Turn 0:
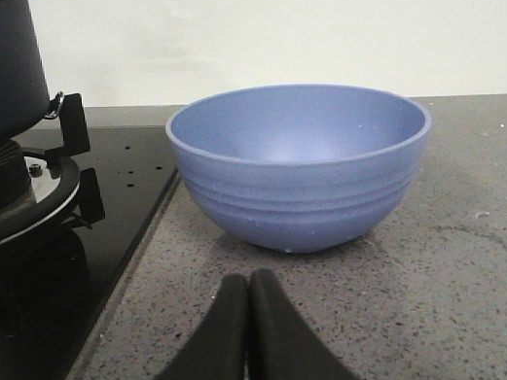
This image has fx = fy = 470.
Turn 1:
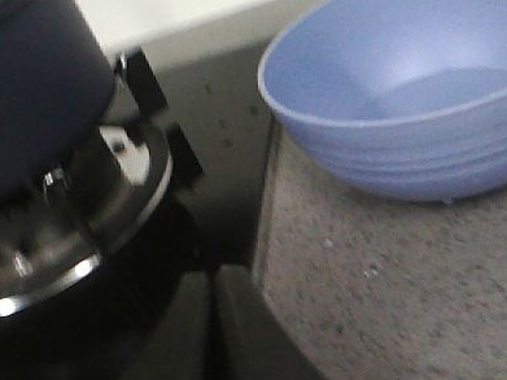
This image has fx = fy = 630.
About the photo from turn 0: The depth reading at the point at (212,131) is 0.323 m.
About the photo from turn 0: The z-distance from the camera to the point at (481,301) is 0.236 m.
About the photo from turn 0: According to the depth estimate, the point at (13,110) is 0.289 m from the camera.
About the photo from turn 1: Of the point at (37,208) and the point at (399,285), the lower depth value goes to the point at (399,285).
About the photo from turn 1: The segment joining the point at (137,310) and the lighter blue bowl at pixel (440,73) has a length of 0.202 m.
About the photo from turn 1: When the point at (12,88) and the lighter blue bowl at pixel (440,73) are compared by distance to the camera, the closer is the point at (12,88).
